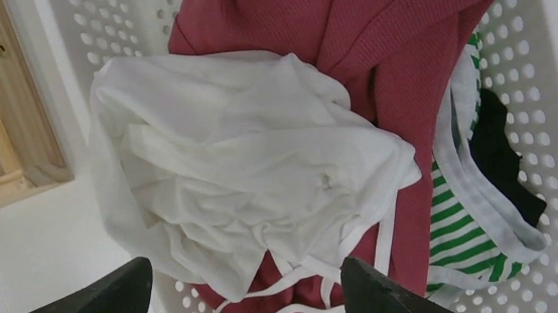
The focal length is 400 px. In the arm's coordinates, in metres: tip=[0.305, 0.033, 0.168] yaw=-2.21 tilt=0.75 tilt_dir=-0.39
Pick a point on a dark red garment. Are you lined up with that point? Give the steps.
Dark red garment: pixel (387, 28)
Spot straight below the gripper: (274, 228)
Gap right in the image ≈ 0.051 m
Gap up in the image ≈ 0.097 m
Image right, in the arm's axes = (cos(yaw), sin(yaw)) = (cos(-2.21), sin(-2.21)) = (-0.597, -0.803)
Image up, in the arm's axes = (-sin(yaw), cos(yaw)) = (0.803, -0.597)
Move = gap right × image right + gap up × image up = 0.051 × (-0.597, -0.803) + 0.097 × (0.803, -0.597) = (0.047, -0.099) m
Target = tip + move = (0.305, 0.033) + (0.047, -0.099) = (0.352, -0.066) m
Length of the move = √(0.047² + (-0.099)²) = 0.110 m
Lined up (within 0.02 m)? 0.110 ≥ 0.02, so no
